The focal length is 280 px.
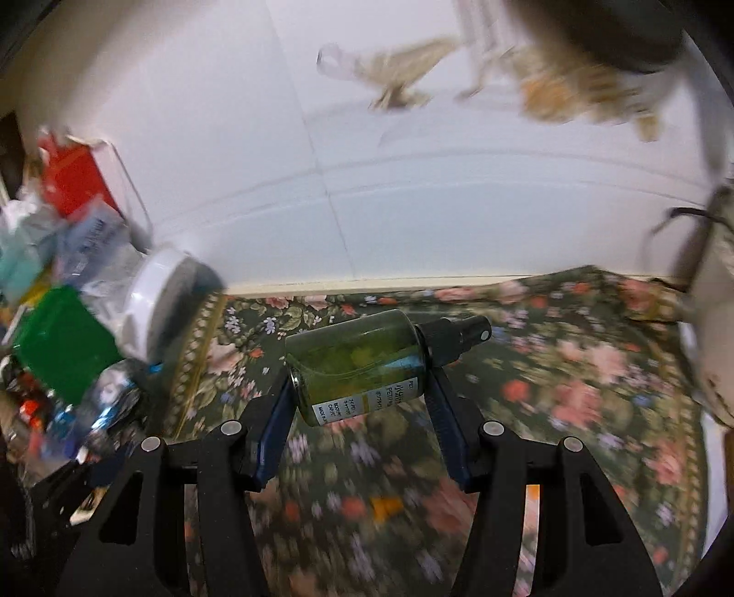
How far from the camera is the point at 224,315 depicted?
424 millimetres

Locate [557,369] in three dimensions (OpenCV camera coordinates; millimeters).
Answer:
(236, 79, 269)

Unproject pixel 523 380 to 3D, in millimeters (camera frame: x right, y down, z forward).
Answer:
(188, 88, 276)

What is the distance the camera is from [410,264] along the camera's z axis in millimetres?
408

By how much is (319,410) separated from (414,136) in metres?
0.295

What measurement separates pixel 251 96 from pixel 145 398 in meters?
0.450

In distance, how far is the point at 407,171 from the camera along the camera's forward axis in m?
0.307

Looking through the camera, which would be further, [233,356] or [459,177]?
[233,356]

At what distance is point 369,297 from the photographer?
1.352 ft

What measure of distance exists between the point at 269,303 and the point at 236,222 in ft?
0.491

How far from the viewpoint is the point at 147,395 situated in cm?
32.8

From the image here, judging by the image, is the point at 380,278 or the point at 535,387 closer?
the point at 535,387

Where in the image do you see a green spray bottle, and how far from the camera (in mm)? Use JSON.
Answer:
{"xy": [355, 362], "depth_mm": 102}

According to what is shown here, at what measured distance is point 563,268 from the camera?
1.110ft

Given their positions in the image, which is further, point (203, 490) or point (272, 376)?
point (272, 376)

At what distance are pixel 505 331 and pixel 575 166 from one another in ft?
0.762

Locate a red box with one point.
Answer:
(73, 175)

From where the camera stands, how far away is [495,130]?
241mm

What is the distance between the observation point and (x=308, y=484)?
25.7 cm
